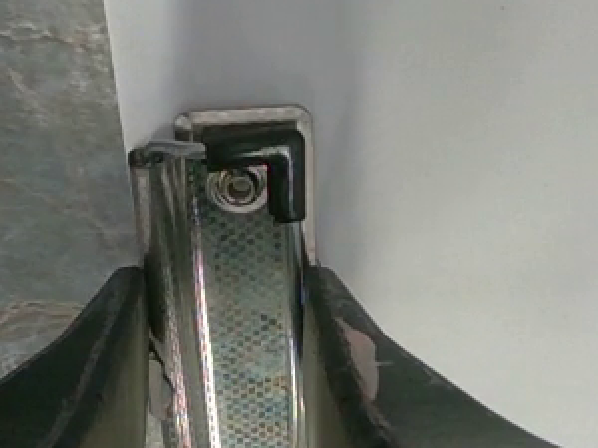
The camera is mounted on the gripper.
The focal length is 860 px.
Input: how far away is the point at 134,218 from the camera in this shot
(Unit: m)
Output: 0.151
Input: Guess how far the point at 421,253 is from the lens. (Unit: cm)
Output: 15.4
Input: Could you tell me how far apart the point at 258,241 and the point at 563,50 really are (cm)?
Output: 5.7
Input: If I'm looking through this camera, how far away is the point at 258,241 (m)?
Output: 0.143
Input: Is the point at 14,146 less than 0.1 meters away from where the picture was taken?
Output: No
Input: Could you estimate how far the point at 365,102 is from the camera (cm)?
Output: 14.0
